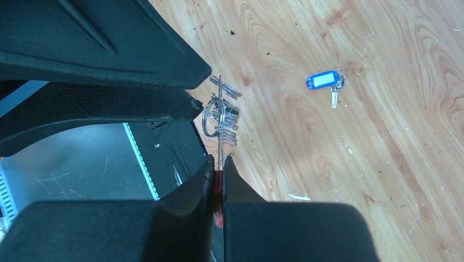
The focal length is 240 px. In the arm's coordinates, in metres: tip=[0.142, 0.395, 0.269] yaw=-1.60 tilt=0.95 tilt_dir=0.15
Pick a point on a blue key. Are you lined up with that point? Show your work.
Blue key: pixel (324, 79)
Spot straight below the gripper: (263, 150)
Gap right in the image ≈ 0.098 m
Gap up in the image ≈ 0.110 m
Image right, in the arm's axes = (cos(yaw), sin(yaw)) = (cos(-1.60), sin(-1.60)) = (-0.029, -1.000)
Image up, in the arm's axes = (-sin(yaw), cos(yaw)) = (1.000, -0.029)
Move = gap right × image right + gap up × image up = 0.098 × (-0.029, -1.000) + 0.110 × (1.000, -0.029) = (0.107, -0.101) m
Goal = tip + move = (0.142, 0.395) + (0.107, -0.101) = (0.249, 0.294) m
Distance to move = √(0.107² + (-0.101)²) = 0.147 m
Lined up (within 0.02 m)? 0.147 ≥ 0.02, so no
